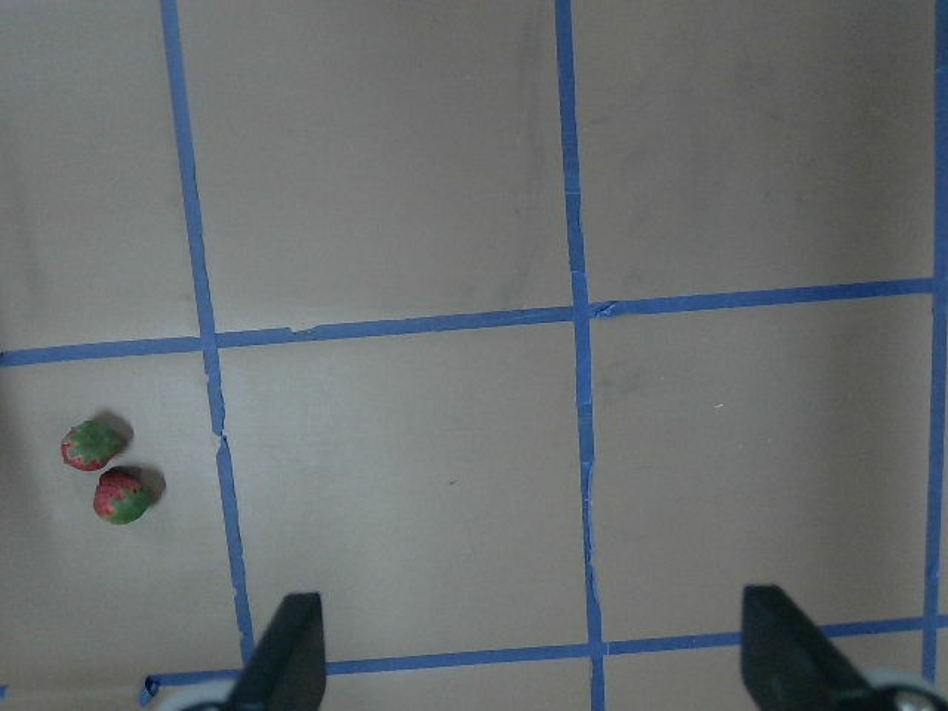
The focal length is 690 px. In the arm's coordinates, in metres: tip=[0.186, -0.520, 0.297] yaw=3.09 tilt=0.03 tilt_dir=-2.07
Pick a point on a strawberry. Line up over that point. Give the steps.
Strawberry: pixel (91, 443)
Going straight down, the gripper lands at: (494, 408)
Offset right in the picture ≈ -0.257 m
Offset up in the picture ≈ -0.013 m
Picture right, in the arm's axes = (cos(yaw), sin(yaw)) = (cos(3.09), sin(3.09)) = (-0.999, 0.052)
Picture up, in the arm's axes = (-sin(yaw), cos(yaw)) = (-0.052, -0.999)
Move = offset right × picture right + offset up × picture up = -0.257 × (-0.999, 0.052) + (-0.013) × (-0.052, -0.999) = (0.257, 0.000) m
New position = tip + move = (0.186, -0.520) + (0.257, 0.000) = (0.443, -0.520) m
Length of the move = √(0.257² + 0.000²) = 0.257 m
Lined up already (within 0.02 m)? 0.257 ≥ 0.02, so no
